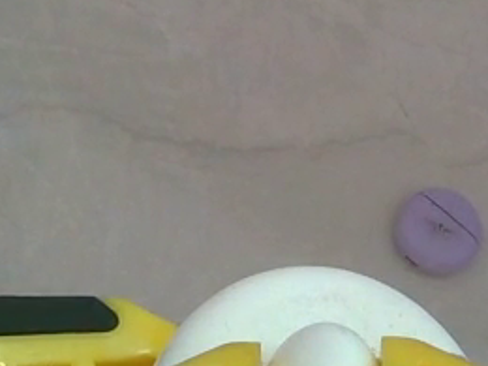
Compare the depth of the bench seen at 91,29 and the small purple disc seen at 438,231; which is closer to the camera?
The small purple disc.
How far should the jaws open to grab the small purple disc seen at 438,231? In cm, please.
5 centimeters.
